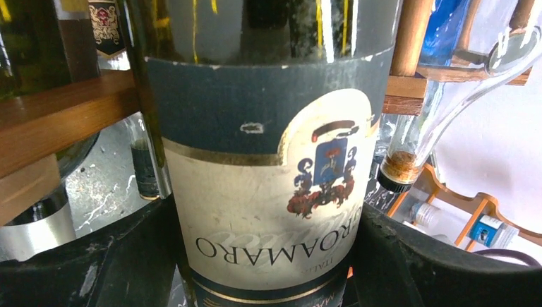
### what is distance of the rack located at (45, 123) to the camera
about 6.4 cm

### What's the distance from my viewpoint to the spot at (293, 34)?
about 6.2 cm

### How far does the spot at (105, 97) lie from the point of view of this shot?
about 8.1 cm

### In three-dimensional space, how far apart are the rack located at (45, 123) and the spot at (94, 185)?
about 26.5 cm

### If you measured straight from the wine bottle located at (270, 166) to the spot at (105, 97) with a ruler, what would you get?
about 4.9 cm

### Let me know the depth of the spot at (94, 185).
about 29.5 cm

